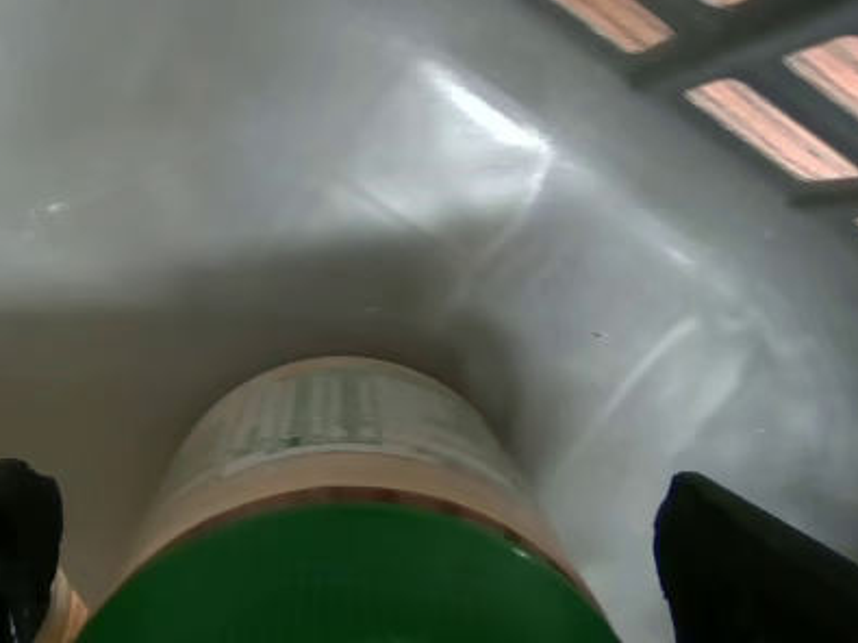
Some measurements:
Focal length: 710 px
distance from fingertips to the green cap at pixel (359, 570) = 0.025 meters
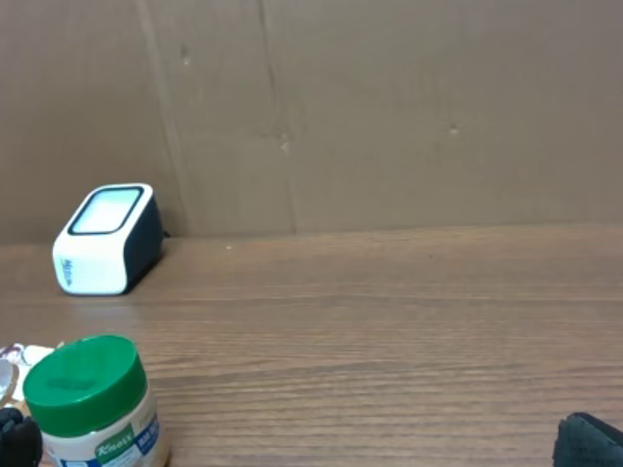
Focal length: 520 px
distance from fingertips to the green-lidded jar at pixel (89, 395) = 0.228 meters
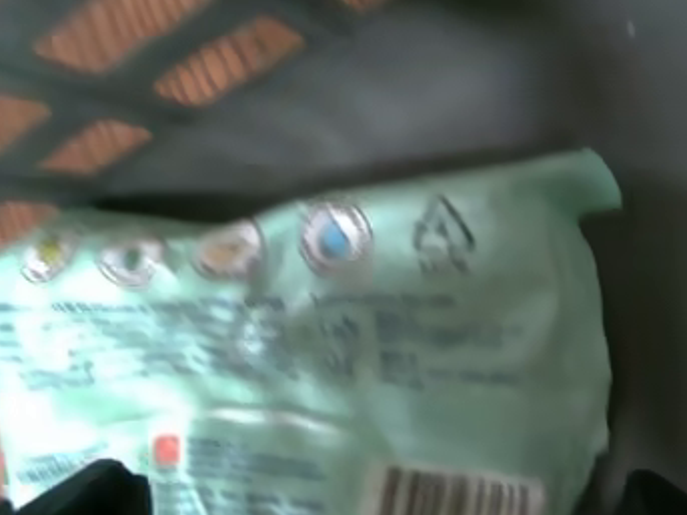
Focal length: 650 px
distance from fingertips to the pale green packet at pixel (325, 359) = 0.024 meters
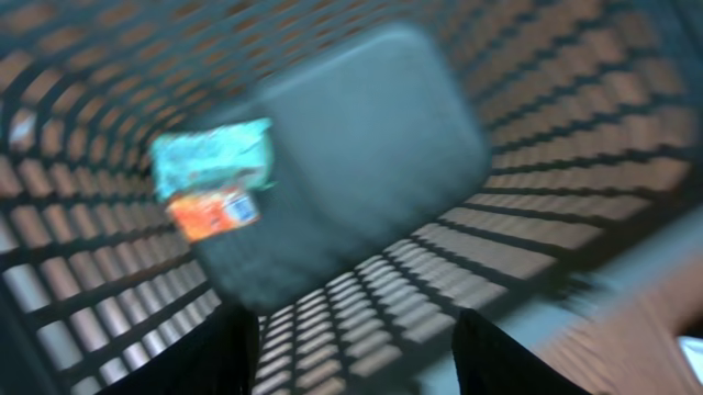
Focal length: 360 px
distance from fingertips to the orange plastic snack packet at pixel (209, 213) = 0.294 meters
